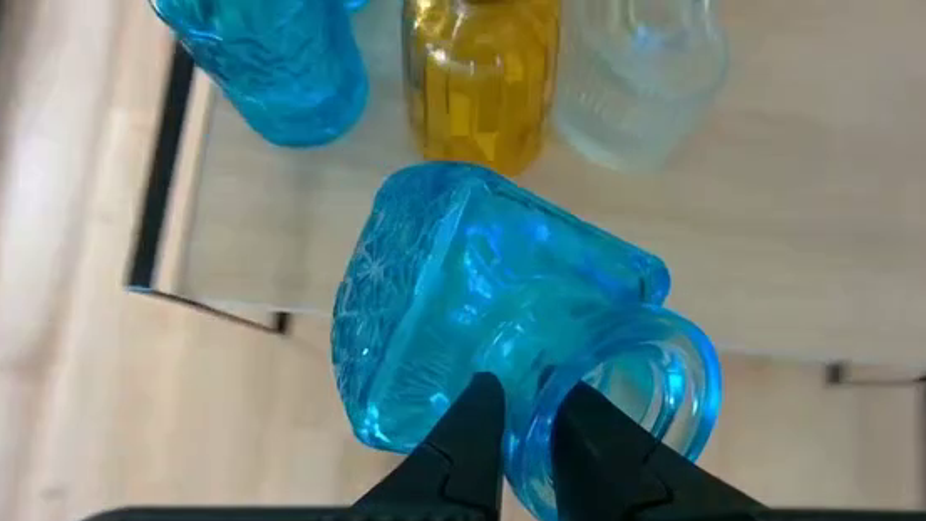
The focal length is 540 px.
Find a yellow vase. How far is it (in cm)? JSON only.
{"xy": [479, 42], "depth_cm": 17.3}
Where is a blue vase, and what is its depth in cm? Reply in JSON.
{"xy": [489, 285], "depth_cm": 11.8}
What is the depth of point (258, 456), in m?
0.38
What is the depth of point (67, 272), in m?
0.39
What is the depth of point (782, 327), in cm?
25.1
